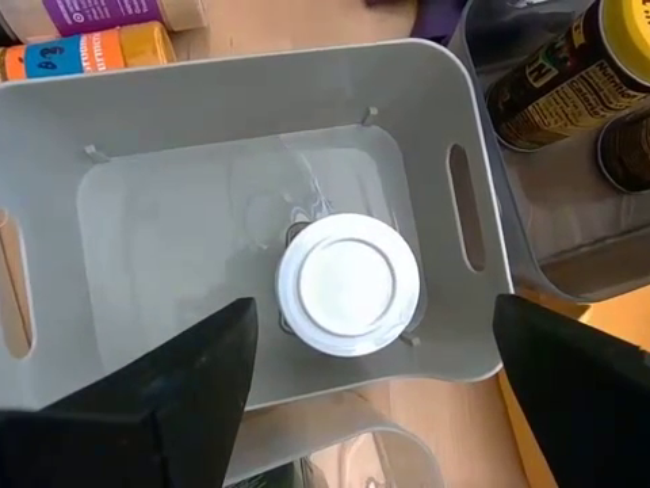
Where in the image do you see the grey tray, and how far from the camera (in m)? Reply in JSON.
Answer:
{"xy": [22, 149], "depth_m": 0.180}

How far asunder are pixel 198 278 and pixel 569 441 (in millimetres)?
196

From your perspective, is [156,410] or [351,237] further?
[351,237]

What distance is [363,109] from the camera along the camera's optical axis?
9.15 inches

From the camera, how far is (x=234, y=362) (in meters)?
0.087

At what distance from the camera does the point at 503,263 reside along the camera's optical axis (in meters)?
0.177

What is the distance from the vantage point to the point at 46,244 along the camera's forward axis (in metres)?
0.197

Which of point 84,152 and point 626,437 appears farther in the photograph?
point 84,152

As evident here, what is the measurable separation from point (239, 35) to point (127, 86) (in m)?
0.106

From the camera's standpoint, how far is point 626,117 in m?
0.258

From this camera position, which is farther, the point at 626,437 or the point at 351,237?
the point at 351,237

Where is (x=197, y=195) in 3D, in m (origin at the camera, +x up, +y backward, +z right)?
(0.026, -0.240, -0.070)

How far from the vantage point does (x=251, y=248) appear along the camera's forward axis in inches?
9.54

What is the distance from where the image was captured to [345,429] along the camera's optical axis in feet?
0.553

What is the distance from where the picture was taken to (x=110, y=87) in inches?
6.59

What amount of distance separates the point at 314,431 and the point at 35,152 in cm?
16.6

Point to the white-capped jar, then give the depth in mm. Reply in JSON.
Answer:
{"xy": [347, 283], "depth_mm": 138}

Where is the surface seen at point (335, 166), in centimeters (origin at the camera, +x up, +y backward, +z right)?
(4.4, -25.1, 0.6)

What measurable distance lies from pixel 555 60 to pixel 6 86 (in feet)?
0.731
